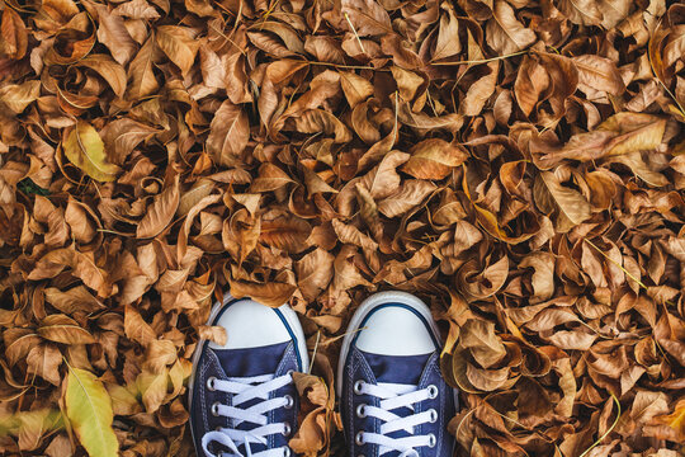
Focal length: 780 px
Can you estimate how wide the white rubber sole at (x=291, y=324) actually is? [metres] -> Close to 0.101 m.
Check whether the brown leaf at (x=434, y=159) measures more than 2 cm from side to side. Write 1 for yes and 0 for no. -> 1
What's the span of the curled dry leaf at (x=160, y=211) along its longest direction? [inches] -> Approximately 2.5 in.
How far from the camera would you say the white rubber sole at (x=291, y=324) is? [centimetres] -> I'd estimate 75.2 cm.
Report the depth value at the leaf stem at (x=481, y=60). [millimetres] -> Its depth is about 708 mm.
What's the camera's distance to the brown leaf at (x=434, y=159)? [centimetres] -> It's 69.7 cm away.
